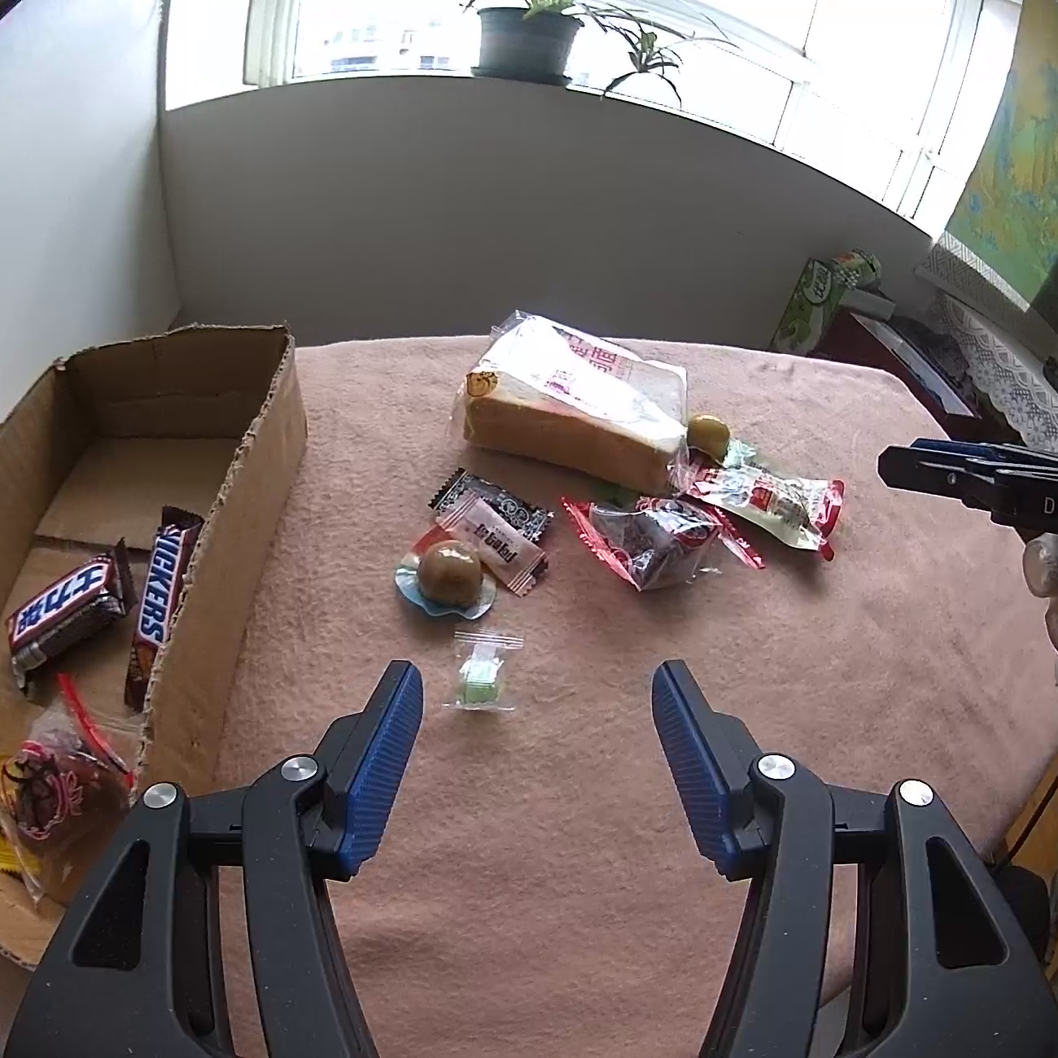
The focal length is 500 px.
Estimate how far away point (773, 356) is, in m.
0.390
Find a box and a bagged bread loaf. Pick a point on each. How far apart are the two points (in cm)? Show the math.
Box: at (191, 417), depth ≈ 21.5 cm
Bagged bread loaf: at (557, 395), depth ≈ 22.8 cm
Difference in the image plane ≈ 19.4 cm
Depth difference = 22.8 - 21.5 = 1.3 cm
Total distance = sqrt(difference in the image plane^2 + depth difference^2) = sqrt(19.4^2 + 1.3^2) = 19.4 cm
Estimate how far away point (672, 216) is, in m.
0.670
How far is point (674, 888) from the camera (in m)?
0.136
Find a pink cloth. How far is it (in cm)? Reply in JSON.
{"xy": [535, 905], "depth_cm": 12.9}
